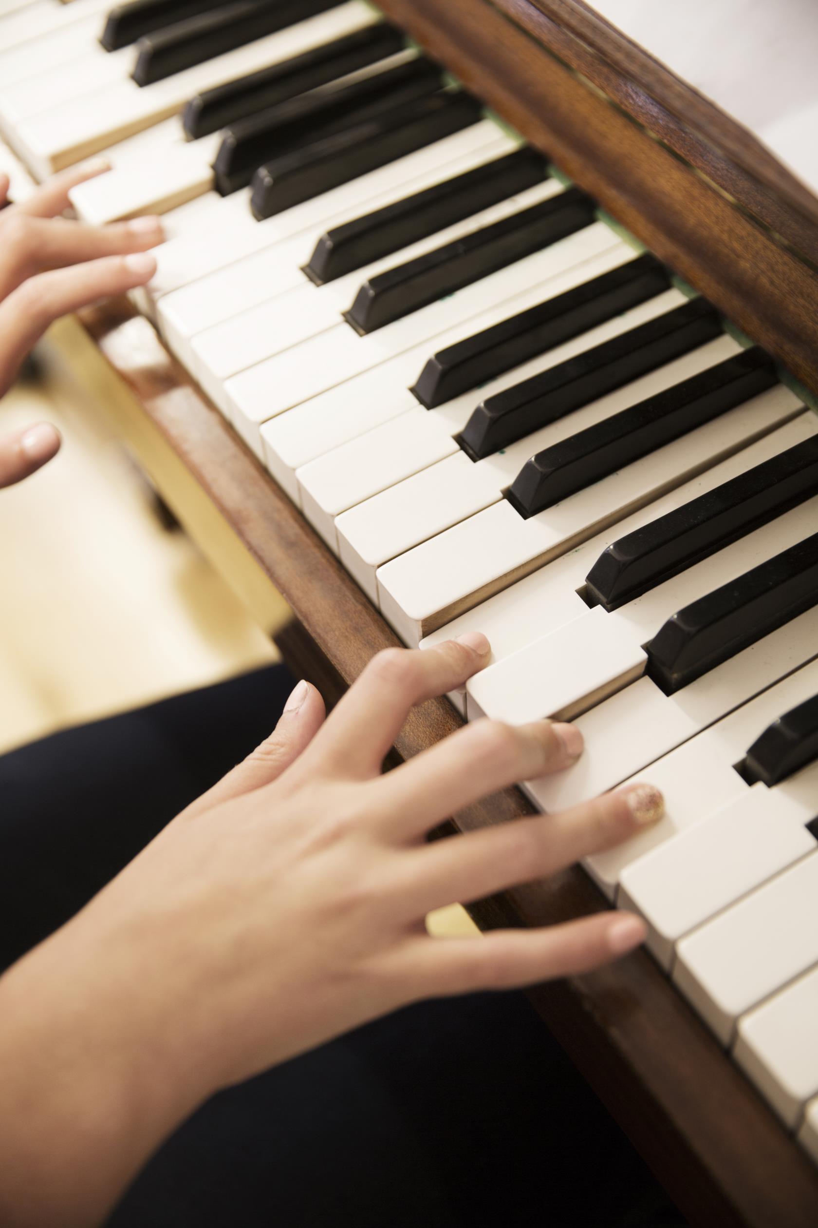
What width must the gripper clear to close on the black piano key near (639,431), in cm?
1.3
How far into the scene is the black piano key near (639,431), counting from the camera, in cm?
42.3
